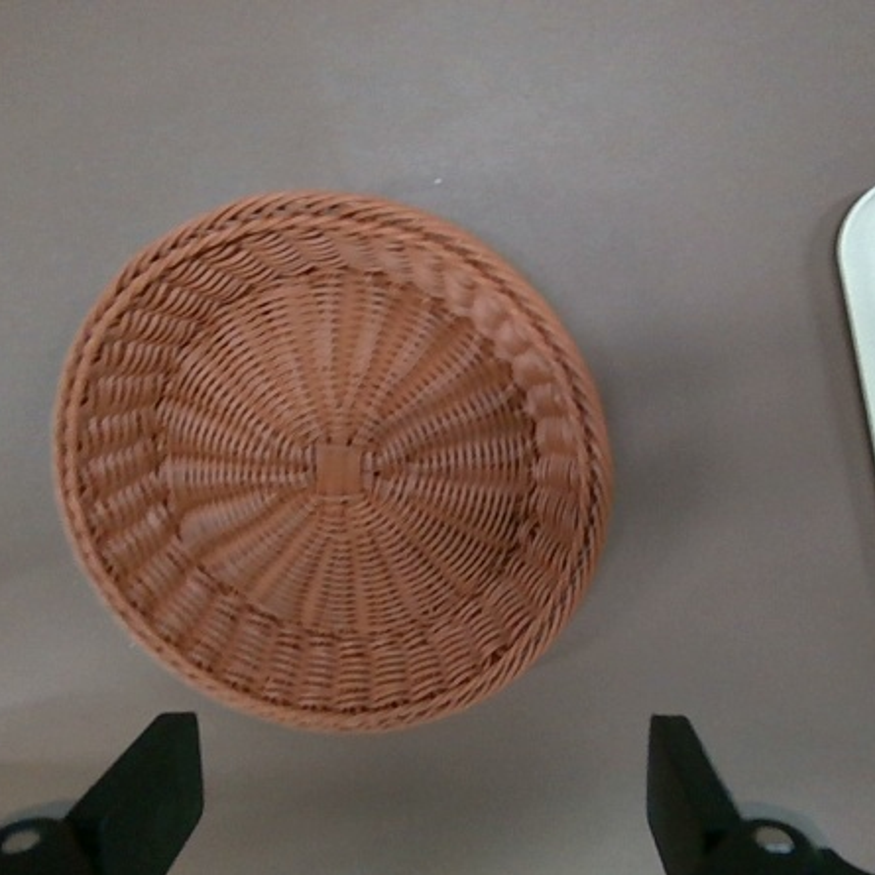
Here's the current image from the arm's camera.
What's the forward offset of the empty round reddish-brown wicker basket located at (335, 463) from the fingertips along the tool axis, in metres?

0.275 metres

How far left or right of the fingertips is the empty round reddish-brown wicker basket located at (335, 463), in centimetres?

left by 7.2 centimetres

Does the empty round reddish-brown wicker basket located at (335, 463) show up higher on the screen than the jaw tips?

yes

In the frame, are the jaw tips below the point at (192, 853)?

no

